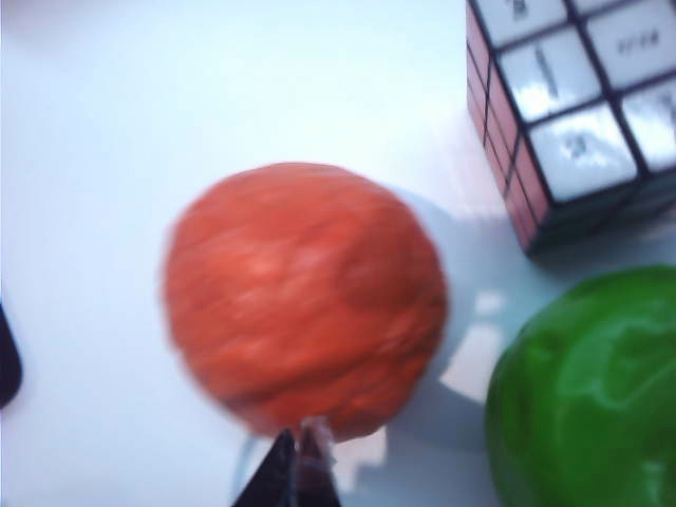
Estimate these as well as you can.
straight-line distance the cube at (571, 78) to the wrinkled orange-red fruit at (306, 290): 7.1 cm.
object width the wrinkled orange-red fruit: 6.8 cm.
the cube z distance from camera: 10.2 cm.
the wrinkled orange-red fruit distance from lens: 9.8 cm.
